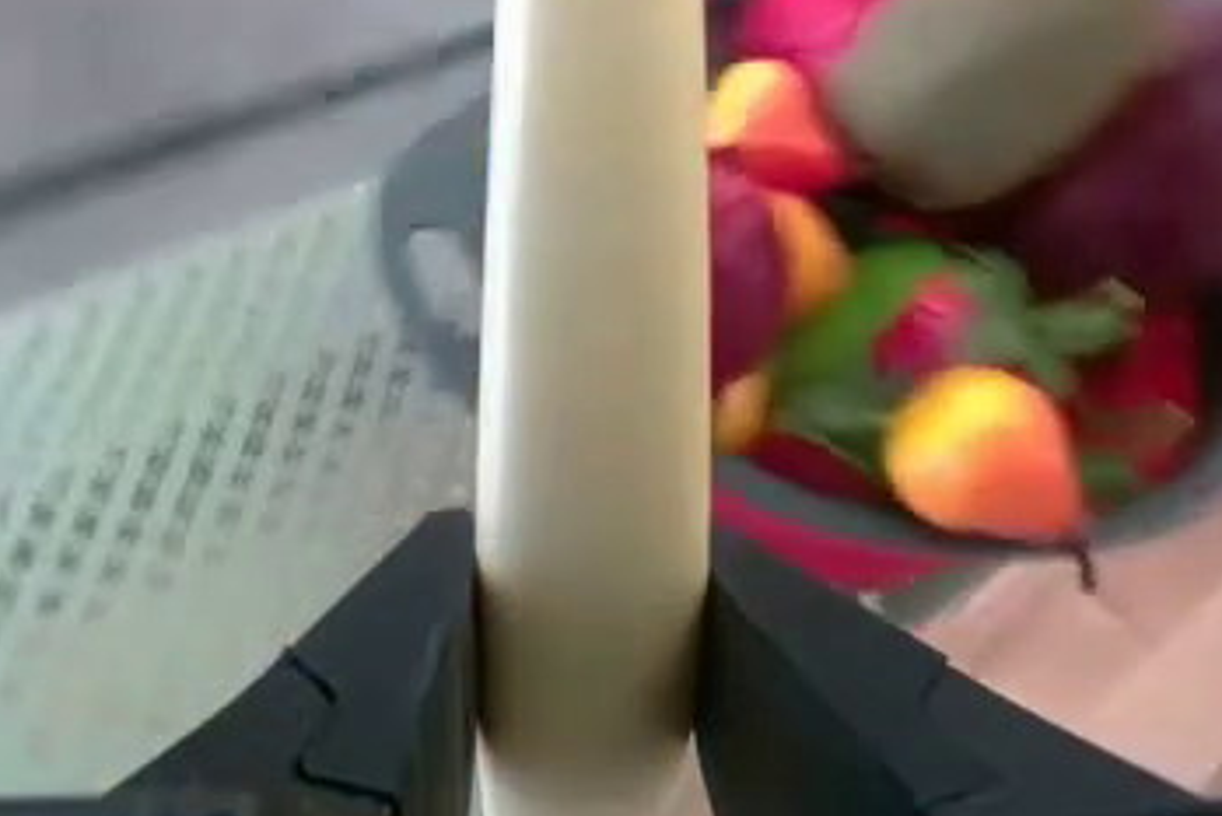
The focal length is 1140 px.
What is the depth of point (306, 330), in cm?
33.6
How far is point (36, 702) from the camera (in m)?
0.256
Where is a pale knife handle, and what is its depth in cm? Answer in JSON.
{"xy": [593, 253], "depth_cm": 9.2}
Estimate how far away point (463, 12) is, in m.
2.212
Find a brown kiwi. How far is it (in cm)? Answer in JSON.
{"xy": [996, 50], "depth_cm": 22.6}
